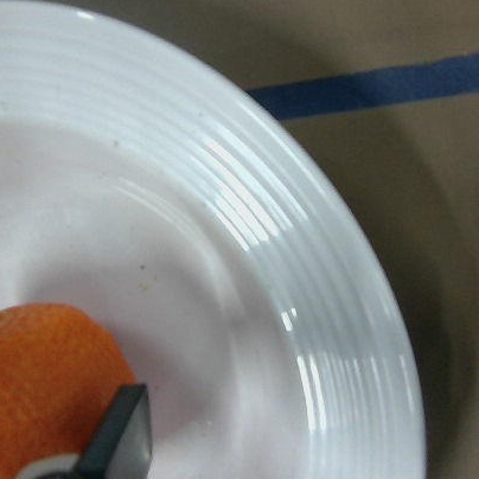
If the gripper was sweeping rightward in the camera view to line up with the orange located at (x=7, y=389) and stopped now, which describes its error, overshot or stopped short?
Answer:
overshot
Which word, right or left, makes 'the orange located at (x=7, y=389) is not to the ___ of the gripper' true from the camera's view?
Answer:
right
